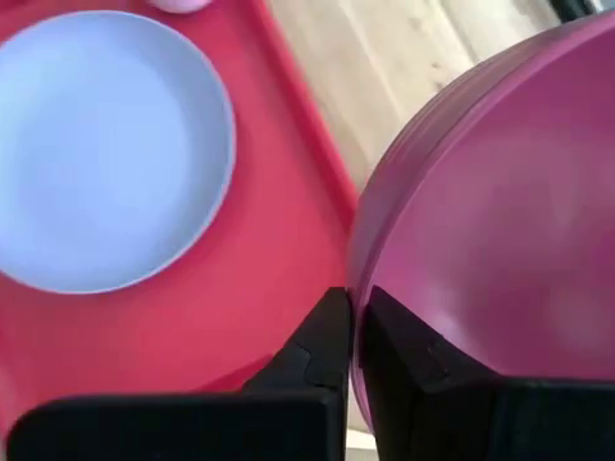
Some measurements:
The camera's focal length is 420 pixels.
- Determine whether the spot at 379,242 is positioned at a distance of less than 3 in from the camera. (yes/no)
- No
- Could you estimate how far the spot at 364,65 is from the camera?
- 398 mm
